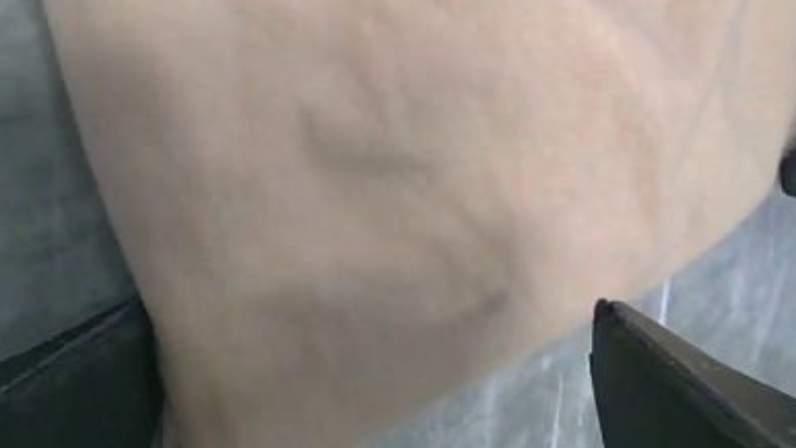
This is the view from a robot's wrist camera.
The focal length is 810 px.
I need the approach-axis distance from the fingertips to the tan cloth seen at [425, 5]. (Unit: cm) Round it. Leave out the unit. 5
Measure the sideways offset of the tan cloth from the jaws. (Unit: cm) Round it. 1 to the right
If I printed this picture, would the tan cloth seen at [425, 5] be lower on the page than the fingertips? no
